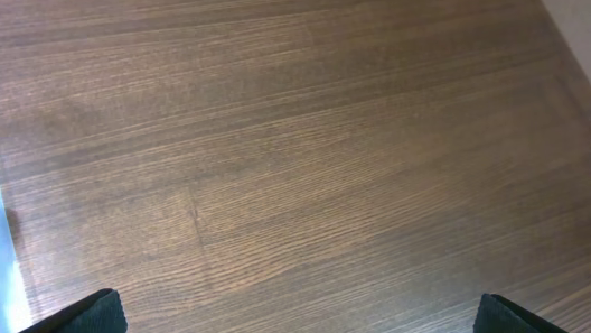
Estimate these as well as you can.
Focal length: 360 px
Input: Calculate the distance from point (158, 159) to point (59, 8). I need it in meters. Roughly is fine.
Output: Estimated: 0.19 m.
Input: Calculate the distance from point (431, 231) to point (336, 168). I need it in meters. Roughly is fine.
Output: Estimated: 0.11 m.
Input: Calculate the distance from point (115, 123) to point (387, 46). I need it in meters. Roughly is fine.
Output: Estimated: 0.30 m.
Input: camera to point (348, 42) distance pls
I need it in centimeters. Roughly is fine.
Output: About 41 cm.
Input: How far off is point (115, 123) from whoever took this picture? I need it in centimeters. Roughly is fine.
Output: Maybe 34 cm.
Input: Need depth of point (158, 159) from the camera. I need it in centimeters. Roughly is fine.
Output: Approximately 33 cm.
